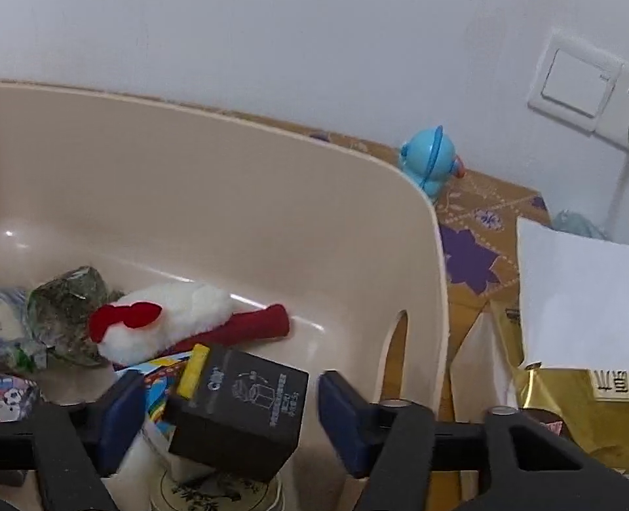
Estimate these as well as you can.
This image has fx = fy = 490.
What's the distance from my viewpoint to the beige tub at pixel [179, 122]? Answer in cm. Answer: 24.5 cm
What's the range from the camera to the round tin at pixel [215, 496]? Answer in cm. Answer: 16.1 cm
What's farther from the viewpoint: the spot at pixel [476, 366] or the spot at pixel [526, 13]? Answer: the spot at pixel [526, 13]
